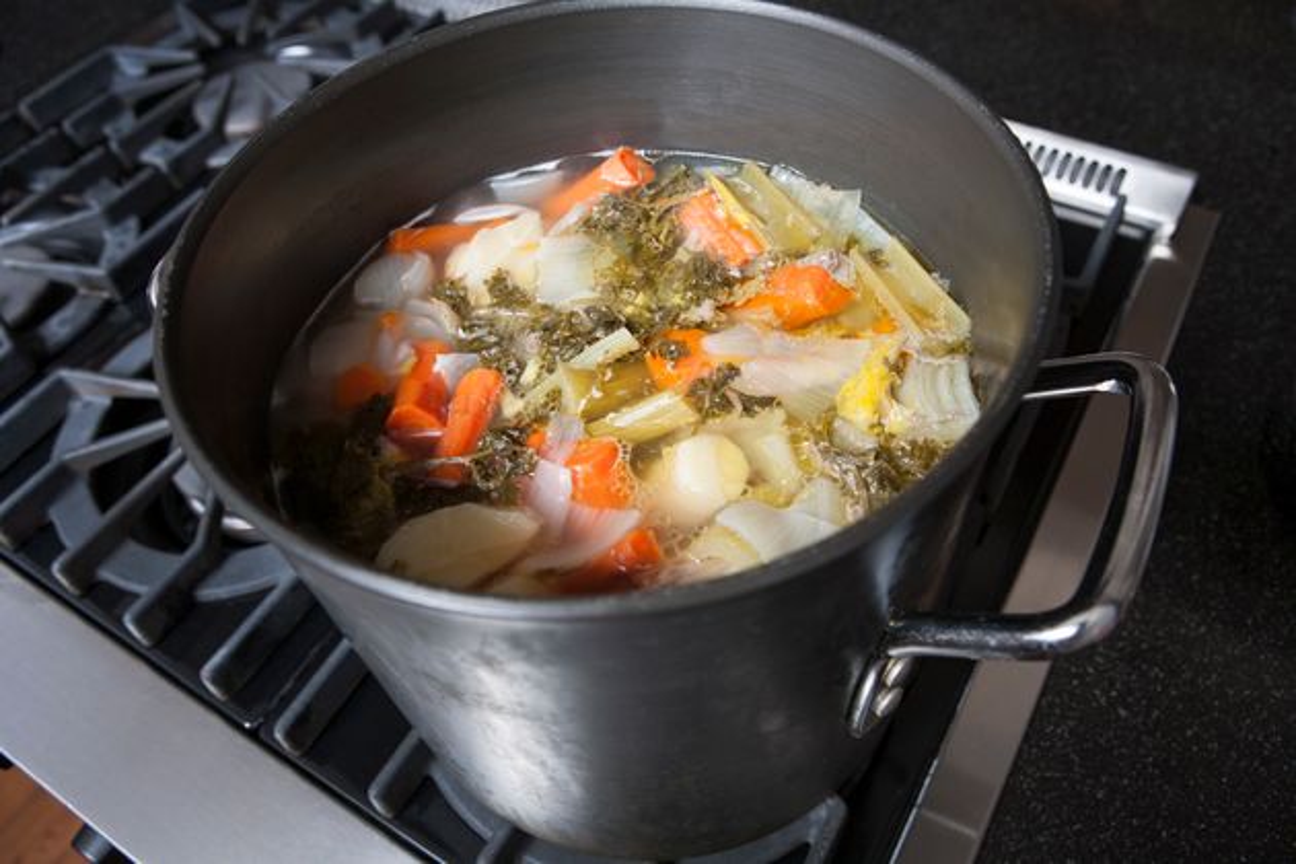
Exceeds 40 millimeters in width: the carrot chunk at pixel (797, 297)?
No
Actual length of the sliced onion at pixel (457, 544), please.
57 millimeters
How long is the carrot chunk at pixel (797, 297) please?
46 millimeters
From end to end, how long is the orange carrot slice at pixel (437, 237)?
52 millimeters
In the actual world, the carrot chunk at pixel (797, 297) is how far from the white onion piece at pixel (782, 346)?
24 millimeters
